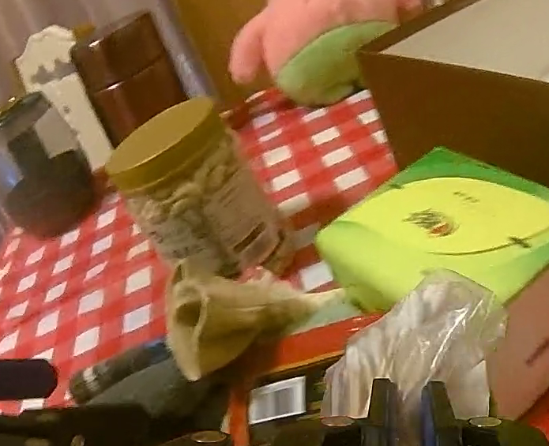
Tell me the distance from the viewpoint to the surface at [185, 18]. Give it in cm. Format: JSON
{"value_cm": 75.5}

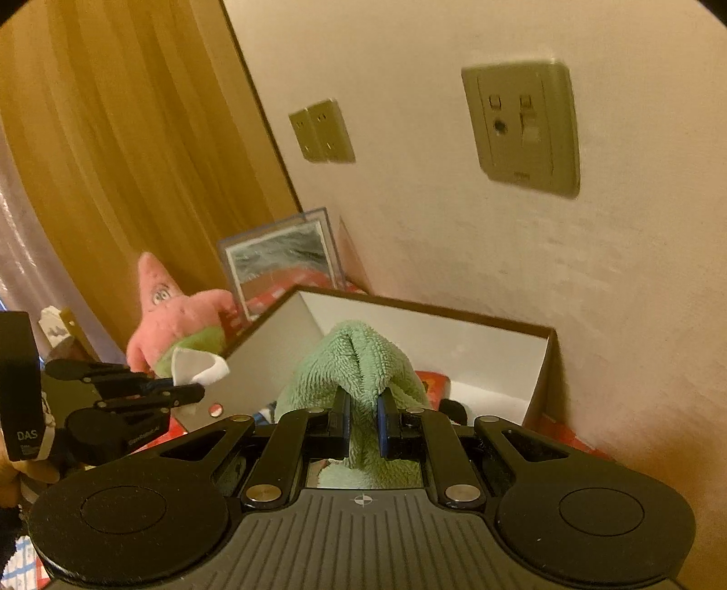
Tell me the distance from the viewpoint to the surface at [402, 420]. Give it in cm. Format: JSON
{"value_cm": 10.4}

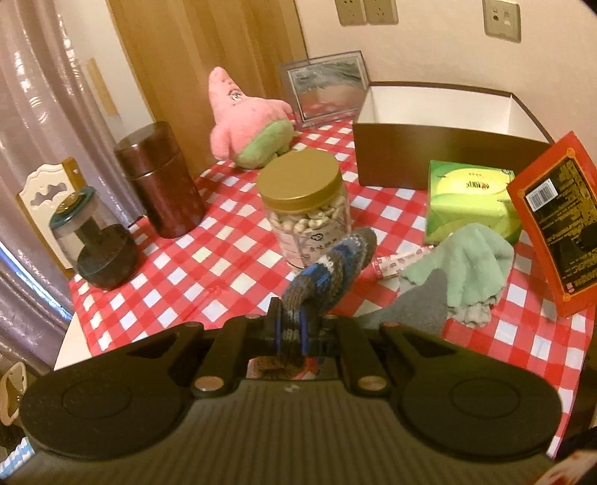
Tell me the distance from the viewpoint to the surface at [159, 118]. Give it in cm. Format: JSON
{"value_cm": 50.5}

